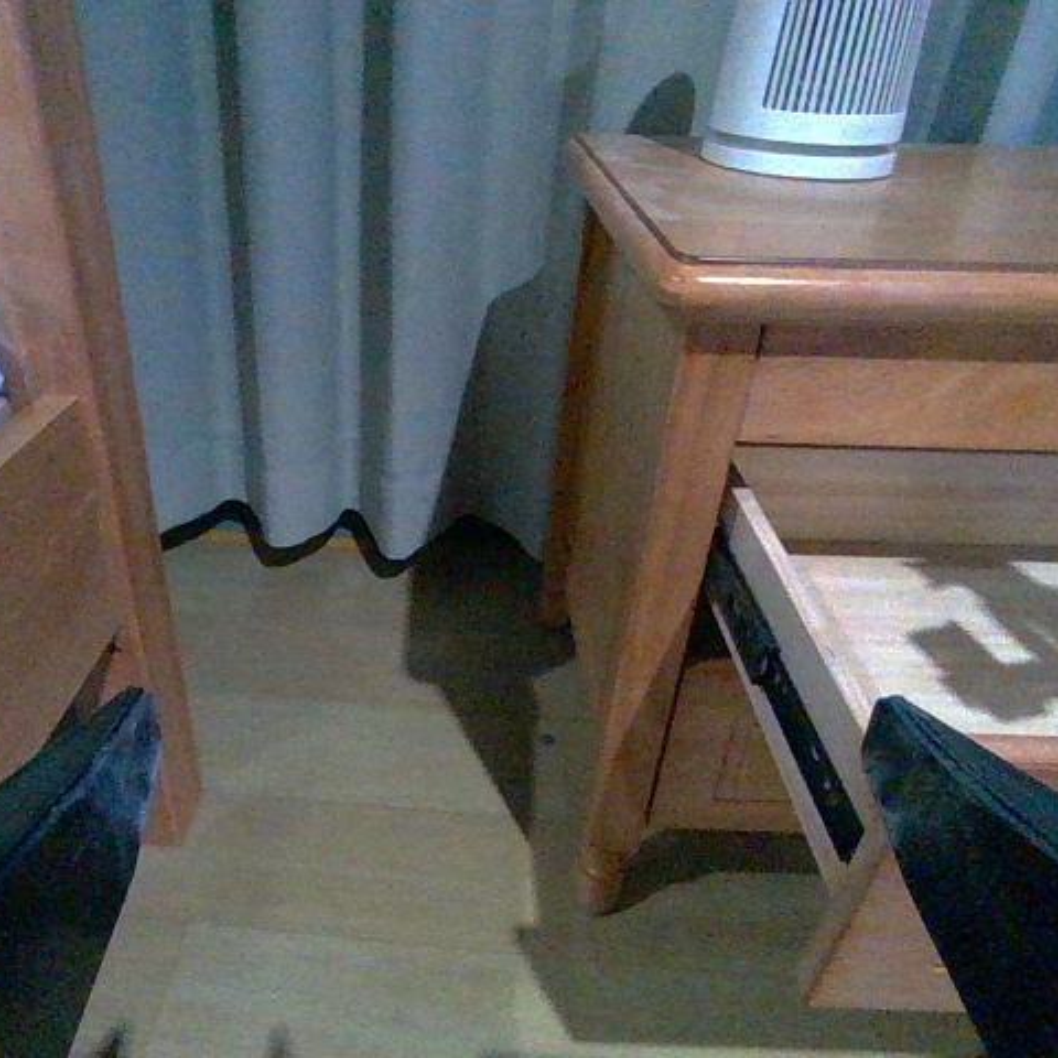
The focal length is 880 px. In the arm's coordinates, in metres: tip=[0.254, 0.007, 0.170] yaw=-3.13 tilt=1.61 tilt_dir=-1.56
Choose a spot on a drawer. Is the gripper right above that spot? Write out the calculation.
Drawer: at (997, 633)
Spot straight below the gripper: below the image
Error right in the image ≈ 0.279 m
Error up in the image ≈ 0.279 m
Image right, in the arm's axes = (cos(yaw), sin(yaw)) = (cos(-3.13), sin(-3.13)) = (-1.000, -0.012)
Image up, in the arm's axes = (-sin(yaw), cos(yaw)) = (0.012, -1.000)
Move = error right * image right + error up * image up = 0.279 * (-1.000, -0.012) + 0.279 * (0.012, -1.000) = (-0.276, -0.282) m
Goal = tip + move = (0.254, 0.007) + (-0.276, -0.282) = (-0.022, -0.275) m
Length of the move = sqrt((-0.276)^2 + (-0.282)^2) = 0.395 m
Lined up (within 0.02 m)? 0.395 >= 0.02, so no
